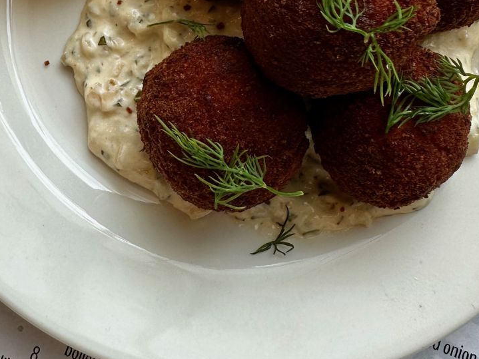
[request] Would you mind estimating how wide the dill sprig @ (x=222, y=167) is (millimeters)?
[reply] 18 mm
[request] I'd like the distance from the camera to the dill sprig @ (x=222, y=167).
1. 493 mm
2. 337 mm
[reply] 2. 337 mm
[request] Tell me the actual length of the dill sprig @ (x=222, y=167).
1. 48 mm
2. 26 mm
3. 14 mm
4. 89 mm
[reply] 1. 48 mm
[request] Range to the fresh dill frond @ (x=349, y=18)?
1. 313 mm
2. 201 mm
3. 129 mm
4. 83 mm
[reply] 1. 313 mm
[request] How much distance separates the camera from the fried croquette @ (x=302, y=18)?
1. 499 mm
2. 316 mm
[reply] 2. 316 mm
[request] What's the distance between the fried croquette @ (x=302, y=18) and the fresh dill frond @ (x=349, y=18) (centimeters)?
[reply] 1.3 cm
